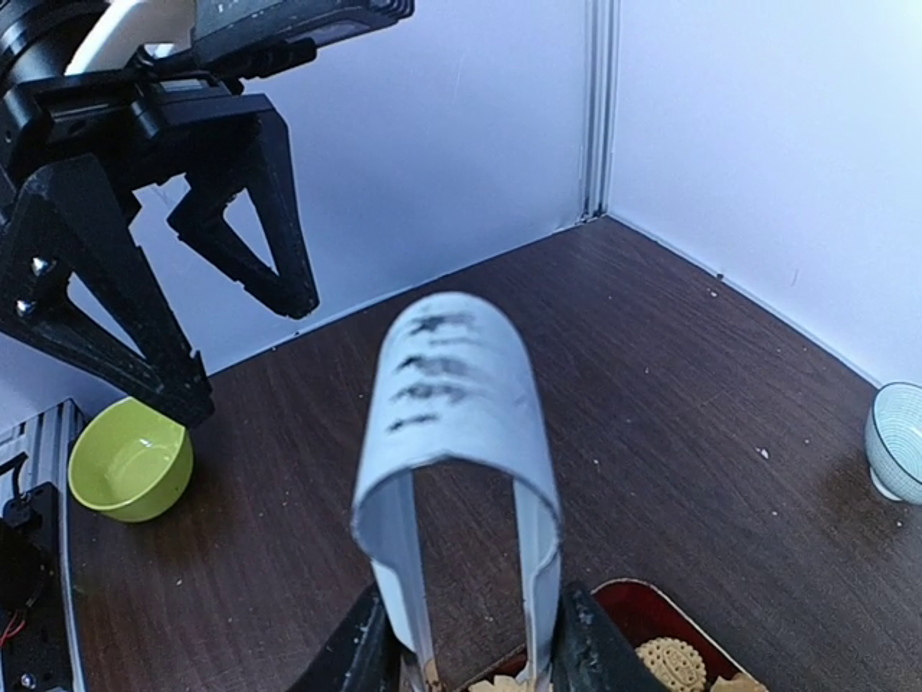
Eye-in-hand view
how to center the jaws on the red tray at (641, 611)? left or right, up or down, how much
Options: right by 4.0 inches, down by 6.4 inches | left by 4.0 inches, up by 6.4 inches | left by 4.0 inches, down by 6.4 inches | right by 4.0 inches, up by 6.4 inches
right by 4.0 inches, down by 6.4 inches
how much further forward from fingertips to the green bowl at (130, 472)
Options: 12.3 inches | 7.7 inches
7.7 inches
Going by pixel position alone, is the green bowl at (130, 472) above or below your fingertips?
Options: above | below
above
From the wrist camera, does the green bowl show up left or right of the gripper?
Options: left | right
left
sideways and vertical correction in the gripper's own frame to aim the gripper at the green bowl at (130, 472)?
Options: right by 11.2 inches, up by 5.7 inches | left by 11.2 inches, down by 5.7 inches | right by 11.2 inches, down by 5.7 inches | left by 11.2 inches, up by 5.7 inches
left by 11.2 inches, down by 5.7 inches
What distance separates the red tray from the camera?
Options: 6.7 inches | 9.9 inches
9.9 inches
